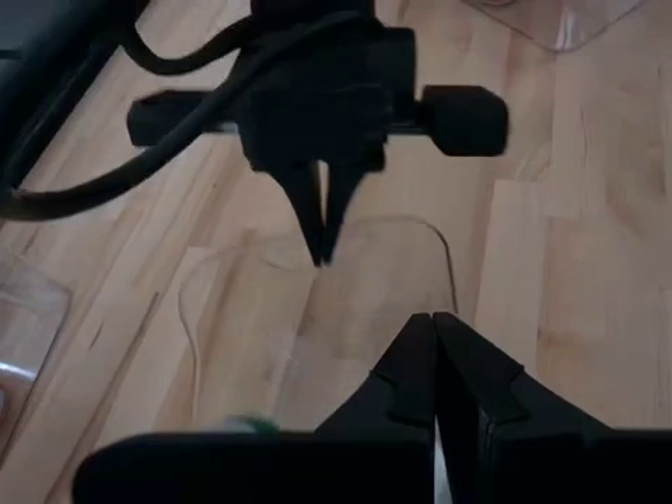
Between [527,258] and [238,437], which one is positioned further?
[527,258]

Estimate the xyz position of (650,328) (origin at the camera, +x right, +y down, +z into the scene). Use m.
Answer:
(0.226, 0.055, 0.303)

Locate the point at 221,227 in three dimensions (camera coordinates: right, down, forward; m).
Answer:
(-0.107, -0.023, 0.447)

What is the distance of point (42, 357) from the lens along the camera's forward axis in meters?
0.426

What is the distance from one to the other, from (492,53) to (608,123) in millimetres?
147

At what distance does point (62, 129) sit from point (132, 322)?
305 millimetres

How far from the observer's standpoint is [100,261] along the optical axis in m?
0.465

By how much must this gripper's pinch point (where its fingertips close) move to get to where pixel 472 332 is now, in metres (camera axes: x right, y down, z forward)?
(0.006, -0.004, -0.018)

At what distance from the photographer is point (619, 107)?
15.67 inches

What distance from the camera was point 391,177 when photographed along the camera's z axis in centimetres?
42.5

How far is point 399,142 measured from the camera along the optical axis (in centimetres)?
44.3

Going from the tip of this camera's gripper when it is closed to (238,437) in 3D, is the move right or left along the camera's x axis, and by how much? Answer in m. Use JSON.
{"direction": "left", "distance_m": 0.029}

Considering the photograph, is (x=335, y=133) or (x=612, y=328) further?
(x=612, y=328)

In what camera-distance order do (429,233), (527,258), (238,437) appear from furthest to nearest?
1. (429,233)
2. (527,258)
3. (238,437)

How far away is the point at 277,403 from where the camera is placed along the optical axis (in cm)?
35.0

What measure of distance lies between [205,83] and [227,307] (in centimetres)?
30.2

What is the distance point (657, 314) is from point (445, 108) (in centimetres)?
23.4

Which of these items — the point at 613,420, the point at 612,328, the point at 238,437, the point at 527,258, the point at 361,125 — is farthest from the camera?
the point at 527,258

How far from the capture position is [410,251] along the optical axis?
383mm

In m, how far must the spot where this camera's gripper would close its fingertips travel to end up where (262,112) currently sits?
0.114

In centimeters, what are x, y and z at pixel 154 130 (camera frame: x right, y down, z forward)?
(-8.5, -5.7, 22.5)

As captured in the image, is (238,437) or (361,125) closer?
(238,437)

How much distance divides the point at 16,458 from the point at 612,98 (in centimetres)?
60.1

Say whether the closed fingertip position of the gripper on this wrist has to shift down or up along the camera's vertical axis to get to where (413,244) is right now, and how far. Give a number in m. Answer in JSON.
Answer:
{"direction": "up", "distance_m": 0.027}

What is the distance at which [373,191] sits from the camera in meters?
0.423

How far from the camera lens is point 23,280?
1.569 feet

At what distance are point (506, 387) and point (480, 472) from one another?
13 millimetres
